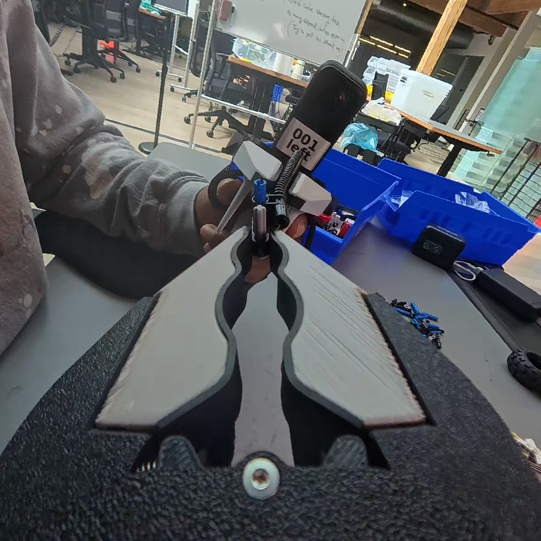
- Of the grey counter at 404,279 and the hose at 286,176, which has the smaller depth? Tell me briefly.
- Pretty sure it's the hose.
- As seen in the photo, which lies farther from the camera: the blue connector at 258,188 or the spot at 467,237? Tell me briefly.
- The spot at 467,237 is the farther one.
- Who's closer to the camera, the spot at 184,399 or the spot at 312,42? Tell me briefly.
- The spot at 184,399 is the nearer one.
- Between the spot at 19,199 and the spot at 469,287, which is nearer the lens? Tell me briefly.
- It's the spot at 19,199.
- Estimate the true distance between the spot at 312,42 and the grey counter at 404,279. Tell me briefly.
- ~88.0 inches
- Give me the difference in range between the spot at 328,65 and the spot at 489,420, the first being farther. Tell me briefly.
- 7.3 inches, approximately.
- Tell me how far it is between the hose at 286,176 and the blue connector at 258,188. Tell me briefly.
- ~1.0 inches
